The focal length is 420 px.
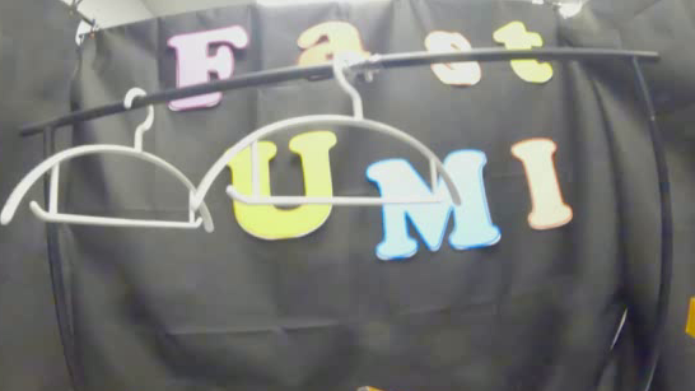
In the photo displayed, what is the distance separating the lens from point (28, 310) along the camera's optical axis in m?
0.763

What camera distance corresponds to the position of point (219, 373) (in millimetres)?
944

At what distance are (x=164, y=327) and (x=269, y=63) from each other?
3.121ft

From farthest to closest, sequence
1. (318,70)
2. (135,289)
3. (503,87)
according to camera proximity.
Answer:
(503,87)
(135,289)
(318,70)

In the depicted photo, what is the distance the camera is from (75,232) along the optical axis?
0.948 m

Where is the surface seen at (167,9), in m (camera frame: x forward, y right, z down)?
(2.494, -1.240, -1.581)

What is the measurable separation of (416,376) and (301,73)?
930 millimetres

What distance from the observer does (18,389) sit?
64.2cm

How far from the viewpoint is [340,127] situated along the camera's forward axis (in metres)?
1.146

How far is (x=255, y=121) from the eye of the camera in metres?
1.136

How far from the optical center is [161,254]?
98.4 centimetres

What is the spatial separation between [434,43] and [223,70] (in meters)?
0.683

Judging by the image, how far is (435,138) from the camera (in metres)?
1.144

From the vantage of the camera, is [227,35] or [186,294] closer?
[186,294]

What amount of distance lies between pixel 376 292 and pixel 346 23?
94.1cm

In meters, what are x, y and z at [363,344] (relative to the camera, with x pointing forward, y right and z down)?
(1.013, 0.059, 0.441)

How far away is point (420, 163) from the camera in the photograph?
1.108 metres

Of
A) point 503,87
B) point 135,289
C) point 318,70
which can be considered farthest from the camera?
point 503,87

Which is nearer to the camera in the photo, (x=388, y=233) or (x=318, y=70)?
(x=318, y=70)

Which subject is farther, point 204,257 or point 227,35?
point 227,35

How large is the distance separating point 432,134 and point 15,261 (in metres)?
1.203

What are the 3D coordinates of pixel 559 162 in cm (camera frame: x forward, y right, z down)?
(109.0, 63.7, -10.7)

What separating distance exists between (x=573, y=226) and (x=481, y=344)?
1.469ft
